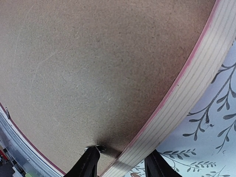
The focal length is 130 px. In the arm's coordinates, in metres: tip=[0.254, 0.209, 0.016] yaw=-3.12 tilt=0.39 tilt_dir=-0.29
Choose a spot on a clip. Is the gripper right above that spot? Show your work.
Clip: pixel (103, 148)
Going straight down, the gripper lands at: (120, 152)
Error right in the picture ≈ -0.015 m
Error up in the picture ≈ -0.001 m
Picture right, in the arm's axes = (cos(yaw), sin(yaw)) = (cos(-3.12), sin(-3.12)) = (-1.000, -0.022)
Picture up, in the arm's axes = (-sin(yaw), cos(yaw)) = (0.022, -1.000)
Move = error right × picture right + error up × picture up = -0.015 × (-1.000, -0.022) + (-0.001) × (0.022, -1.000) = (0.015, 0.001) m
New position = tip + move = (0.254, 0.209) + (0.015, 0.001) = (0.269, 0.210) m
Distance to move = √(0.015² + 0.001²) = 0.015 m
Lined up (within 0.02 m)? 0.015 < 0.02, so yes
